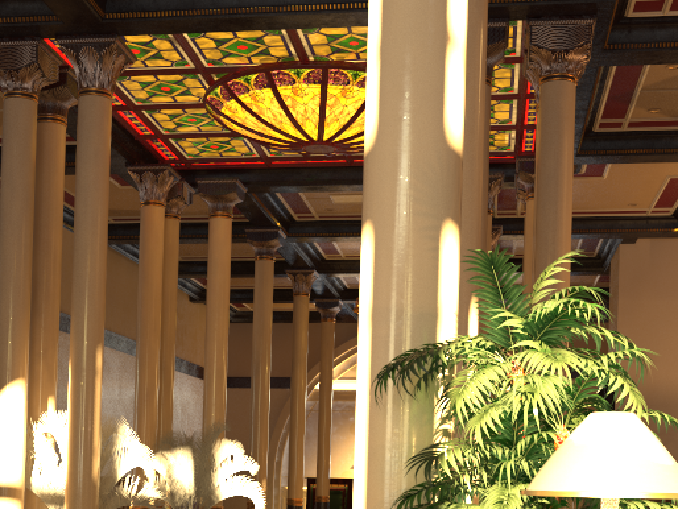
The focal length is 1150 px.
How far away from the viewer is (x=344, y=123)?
47.5ft

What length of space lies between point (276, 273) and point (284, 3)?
47.2 ft

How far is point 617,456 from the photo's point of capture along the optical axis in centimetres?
255

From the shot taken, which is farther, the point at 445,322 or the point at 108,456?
the point at 108,456

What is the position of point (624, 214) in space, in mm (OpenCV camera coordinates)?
(5083, -674, 21008)

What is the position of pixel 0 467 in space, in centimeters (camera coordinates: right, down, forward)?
(-351, 220, 1177)

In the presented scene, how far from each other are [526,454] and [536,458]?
0.19ft

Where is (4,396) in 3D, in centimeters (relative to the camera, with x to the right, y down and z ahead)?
(-348, 147, 1191)

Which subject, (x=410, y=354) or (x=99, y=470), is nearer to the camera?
(x=410, y=354)

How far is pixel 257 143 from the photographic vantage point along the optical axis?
52.3 ft

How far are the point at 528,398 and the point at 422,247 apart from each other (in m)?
0.96

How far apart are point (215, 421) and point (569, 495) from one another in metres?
15.1

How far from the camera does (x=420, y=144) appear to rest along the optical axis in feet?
13.2

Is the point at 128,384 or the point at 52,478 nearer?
the point at 52,478

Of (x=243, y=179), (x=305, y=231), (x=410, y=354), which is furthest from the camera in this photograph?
(x=305, y=231)

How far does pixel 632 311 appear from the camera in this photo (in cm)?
2180

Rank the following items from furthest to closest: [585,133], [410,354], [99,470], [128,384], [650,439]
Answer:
[128,384] → [585,133] → [99,470] → [410,354] → [650,439]

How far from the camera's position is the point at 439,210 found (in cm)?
401

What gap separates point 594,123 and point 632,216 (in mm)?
5551

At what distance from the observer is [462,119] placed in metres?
4.16

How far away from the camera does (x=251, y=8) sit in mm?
11807

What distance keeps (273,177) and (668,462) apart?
15871 mm

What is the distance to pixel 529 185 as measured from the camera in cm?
1650
